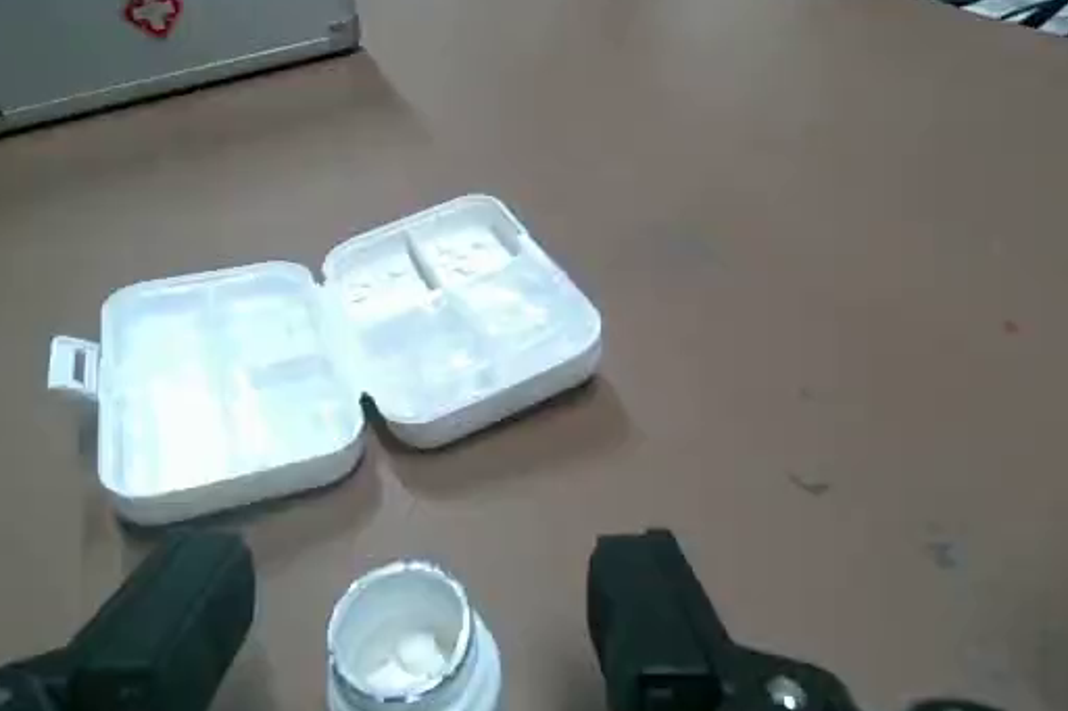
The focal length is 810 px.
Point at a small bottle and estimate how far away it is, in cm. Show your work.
Location: (414, 657)
Opposite edges: (328, 694), (499, 666)
Apparent span = √((499 - 328)² + (694 - 666)²) = 173 px
Physical span ≈ 3.1 cm
Depth = focal length · physical span / apparent span = 810 · 3.1 / 173 = 14.5 cm
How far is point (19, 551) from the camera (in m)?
0.232
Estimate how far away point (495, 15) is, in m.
0.579
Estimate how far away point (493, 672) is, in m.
0.150
